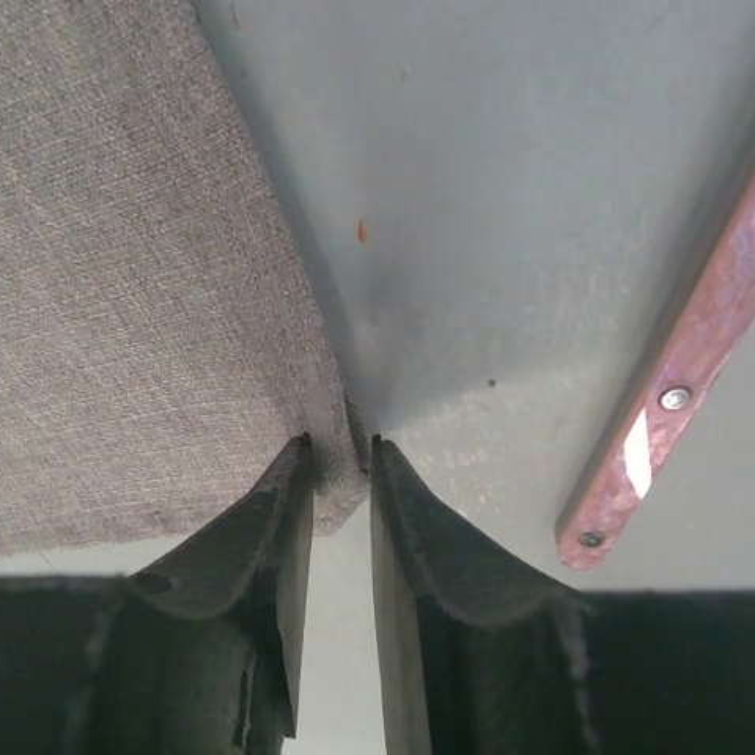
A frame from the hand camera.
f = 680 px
### Give the depth of the cloth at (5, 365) relative to the camera. Measure in millimetres.
156

### So is the cloth left of the fingers, or right of them?
left

